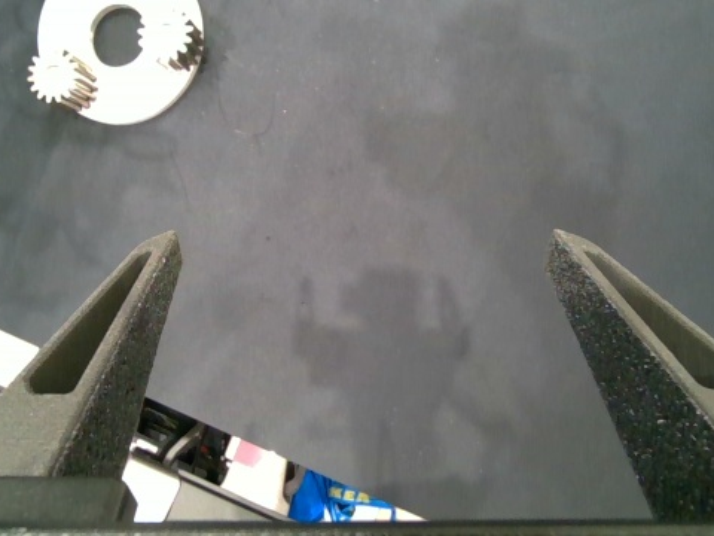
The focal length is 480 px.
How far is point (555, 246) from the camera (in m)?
0.124
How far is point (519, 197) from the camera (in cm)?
35.8
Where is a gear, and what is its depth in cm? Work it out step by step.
Pixel: (63, 81)
Opposite edges: (28, 68), (95, 89)
Apparent span = √((95 − 28)² + (89 − 68)²) = 70 px
Physical span ≈ 5.5 cm
Distance from the camera = focal length × physical span ÷ apparent span = 480 × 5.5 ÷ 70 = 37.7 cm
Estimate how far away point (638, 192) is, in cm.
34.8
